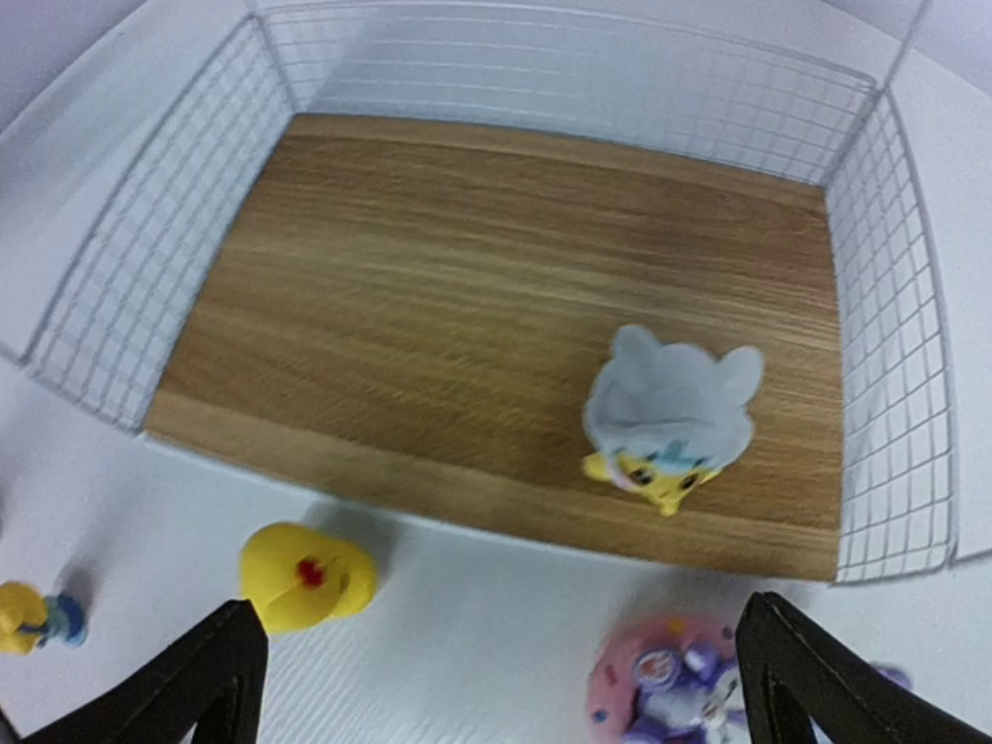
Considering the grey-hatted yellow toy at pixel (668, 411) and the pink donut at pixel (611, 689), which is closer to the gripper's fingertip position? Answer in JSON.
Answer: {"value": "grey-hatted yellow toy"}
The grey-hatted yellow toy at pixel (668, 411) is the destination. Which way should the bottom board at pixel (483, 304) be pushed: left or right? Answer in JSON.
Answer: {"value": "right"}
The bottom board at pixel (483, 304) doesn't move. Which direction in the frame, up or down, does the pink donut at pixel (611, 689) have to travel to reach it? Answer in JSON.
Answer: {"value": "up"}
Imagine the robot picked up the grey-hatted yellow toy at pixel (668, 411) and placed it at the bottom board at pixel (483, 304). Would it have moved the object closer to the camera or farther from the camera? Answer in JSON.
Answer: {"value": "farther"}
